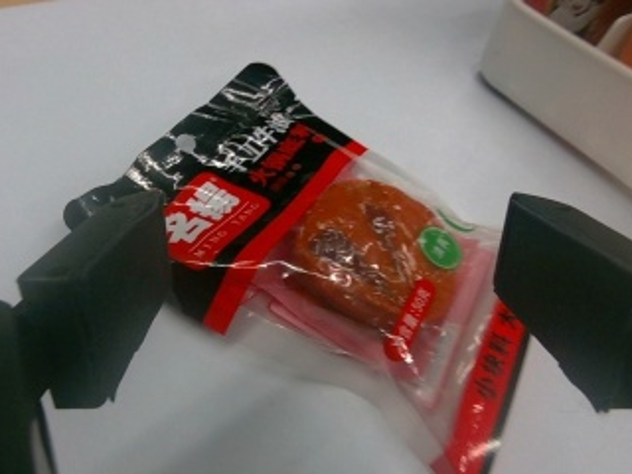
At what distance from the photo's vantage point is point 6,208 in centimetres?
15.3

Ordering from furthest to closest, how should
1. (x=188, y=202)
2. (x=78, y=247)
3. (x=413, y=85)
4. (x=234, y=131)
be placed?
(x=413, y=85)
(x=234, y=131)
(x=188, y=202)
(x=78, y=247)

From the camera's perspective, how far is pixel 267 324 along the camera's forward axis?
14.7 cm

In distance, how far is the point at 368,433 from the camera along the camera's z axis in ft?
0.44

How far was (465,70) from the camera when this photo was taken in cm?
27.2

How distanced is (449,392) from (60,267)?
0.11 metres

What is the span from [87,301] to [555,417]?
6.06 inches

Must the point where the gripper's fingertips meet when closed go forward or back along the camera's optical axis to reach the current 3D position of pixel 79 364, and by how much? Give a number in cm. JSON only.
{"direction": "back", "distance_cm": 4.0}

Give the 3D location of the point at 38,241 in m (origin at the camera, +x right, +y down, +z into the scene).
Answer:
(-0.098, 0.002, 0.148)

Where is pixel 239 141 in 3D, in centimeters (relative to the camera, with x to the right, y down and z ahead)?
(-3.2, -4.0, 18.0)

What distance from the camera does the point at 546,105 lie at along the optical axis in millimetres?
234

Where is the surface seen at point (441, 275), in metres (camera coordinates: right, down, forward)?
(0.044, 0.013, 0.151)

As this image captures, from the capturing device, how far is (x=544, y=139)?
24.3cm

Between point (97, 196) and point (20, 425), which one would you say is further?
point (97, 196)

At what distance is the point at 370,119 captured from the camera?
225 mm

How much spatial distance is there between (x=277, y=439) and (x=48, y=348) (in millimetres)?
80

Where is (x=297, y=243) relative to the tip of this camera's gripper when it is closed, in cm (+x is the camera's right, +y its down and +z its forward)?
(-0.9, 0.7, 3.8)

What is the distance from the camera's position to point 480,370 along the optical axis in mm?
140

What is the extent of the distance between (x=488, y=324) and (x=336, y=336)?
0.06 m

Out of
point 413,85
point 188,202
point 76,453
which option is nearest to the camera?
point 76,453

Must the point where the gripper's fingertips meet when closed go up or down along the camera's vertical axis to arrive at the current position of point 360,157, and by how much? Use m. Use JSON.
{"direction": "up", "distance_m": 0.031}

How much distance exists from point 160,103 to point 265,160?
0.07 meters

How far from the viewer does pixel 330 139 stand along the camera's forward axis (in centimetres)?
19.4

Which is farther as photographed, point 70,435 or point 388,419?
point 388,419

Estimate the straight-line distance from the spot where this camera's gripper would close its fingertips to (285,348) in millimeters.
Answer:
57

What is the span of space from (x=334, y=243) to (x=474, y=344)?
58 millimetres

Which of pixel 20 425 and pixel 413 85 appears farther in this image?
pixel 413 85
